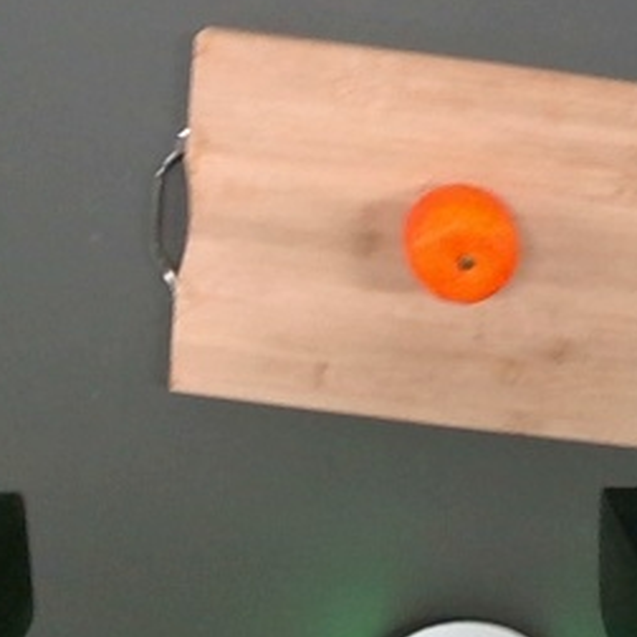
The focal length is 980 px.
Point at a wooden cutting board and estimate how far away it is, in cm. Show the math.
Pixel: (317, 140)
Opposite edges: (426, 420), (470, 62)
Apparent span = sqrt((470 - 426)^2 + (420 - 62)^2) = 361 px
Actual span ≈ 23.7 cm
Depth = focal length * actual span / apparent span = 980 * 23.7 / 361 = 64.3 cm
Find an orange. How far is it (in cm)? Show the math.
Pixel: (458, 223)
Opposite edges: (462, 185), (462, 302)
Apparent span = 302 - 185 = 117 px
Actual span ≈ 6.8 cm
Depth = focal length * actual span / apparent span = 980 * 6.8 / 117 = 57.0 cm
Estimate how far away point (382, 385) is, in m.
0.639
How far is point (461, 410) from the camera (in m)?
0.644
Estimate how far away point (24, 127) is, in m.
0.605
